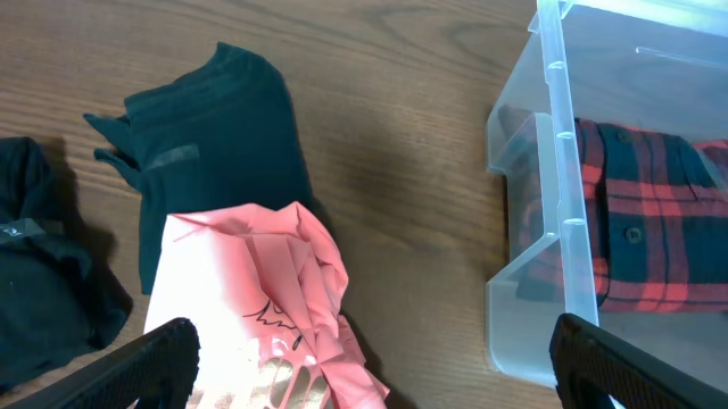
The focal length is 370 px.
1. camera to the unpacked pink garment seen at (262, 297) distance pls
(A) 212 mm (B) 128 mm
A
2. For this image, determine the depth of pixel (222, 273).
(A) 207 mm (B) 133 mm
A
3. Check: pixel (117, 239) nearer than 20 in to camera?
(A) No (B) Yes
B
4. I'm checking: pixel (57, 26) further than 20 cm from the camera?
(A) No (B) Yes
B
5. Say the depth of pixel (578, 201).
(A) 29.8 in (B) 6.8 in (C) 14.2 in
B
